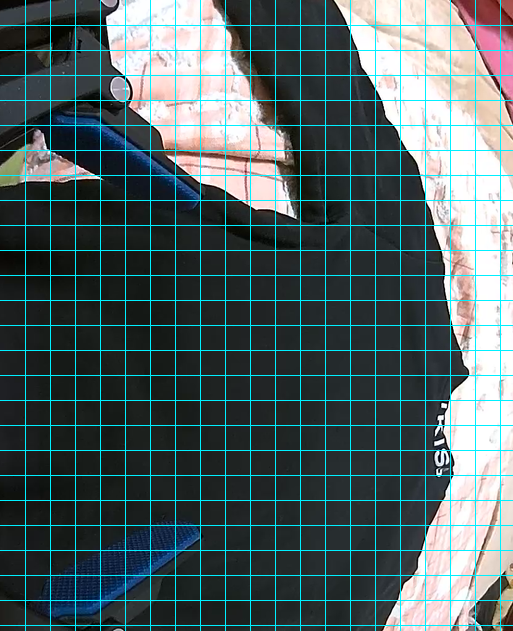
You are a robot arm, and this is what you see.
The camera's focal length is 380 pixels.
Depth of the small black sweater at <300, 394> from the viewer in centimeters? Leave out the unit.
24.6
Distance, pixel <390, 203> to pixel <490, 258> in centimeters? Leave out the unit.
27.2
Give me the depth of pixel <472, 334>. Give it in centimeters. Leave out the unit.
39.3
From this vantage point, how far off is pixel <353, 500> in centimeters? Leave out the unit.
28.3
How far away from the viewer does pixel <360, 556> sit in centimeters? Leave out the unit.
29.1
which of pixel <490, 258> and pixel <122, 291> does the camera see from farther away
pixel <490, 258>
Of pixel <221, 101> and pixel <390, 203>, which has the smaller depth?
pixel <221, 101>
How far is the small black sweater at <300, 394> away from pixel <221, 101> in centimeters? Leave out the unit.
20.0
